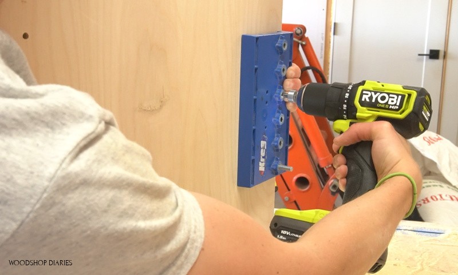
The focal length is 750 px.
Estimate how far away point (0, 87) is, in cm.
53.5
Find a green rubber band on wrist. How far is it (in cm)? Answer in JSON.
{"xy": [413, 186], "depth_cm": 80.8}
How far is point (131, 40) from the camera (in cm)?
76.8
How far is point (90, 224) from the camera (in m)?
0.547
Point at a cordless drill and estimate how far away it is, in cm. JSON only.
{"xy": [356, 154], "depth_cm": 95.3}
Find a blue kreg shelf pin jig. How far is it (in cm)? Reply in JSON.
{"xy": [263, 107], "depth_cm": 98.3}
